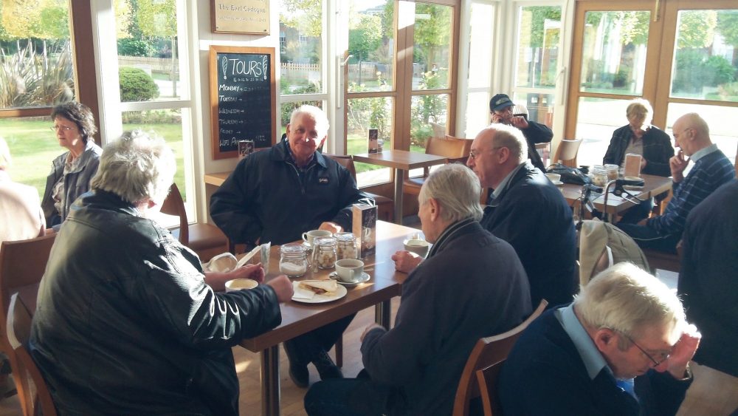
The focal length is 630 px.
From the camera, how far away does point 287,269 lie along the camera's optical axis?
224 cm

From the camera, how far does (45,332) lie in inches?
62.1

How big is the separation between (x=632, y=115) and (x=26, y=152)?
408 centimetres

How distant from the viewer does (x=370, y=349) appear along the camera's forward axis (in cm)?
179

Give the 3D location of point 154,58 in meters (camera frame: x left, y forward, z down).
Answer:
(1.39, 4.09, -0.97)

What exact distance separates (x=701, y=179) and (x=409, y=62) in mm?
3031

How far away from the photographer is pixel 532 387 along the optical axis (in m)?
1.38

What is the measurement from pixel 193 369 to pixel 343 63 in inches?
152

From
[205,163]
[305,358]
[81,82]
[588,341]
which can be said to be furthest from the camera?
[205,163]

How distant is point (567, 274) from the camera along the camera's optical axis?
2381 millimetres

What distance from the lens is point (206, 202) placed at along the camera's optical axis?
14.6ft

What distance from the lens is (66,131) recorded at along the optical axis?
333 centimetres

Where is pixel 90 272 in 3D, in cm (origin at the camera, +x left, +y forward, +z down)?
(67, 152, 16)

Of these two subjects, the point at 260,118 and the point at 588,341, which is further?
the point at 260,118

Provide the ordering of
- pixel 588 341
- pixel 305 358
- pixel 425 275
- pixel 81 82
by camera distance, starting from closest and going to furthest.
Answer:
pixel 588 341, pixel 425 275, pixel 305 358, pixel 81 82

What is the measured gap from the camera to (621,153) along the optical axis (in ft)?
15.7

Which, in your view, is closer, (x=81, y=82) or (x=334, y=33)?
(x=81, y=82)

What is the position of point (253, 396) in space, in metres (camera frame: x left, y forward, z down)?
(0.53, 2.88, 0.86)

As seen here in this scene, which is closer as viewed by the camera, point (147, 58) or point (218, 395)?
point (218, 395)

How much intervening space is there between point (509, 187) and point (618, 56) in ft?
14.3

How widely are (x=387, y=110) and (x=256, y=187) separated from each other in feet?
9.50

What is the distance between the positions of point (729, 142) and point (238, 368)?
4874 millimetres

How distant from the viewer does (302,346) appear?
9.48ft
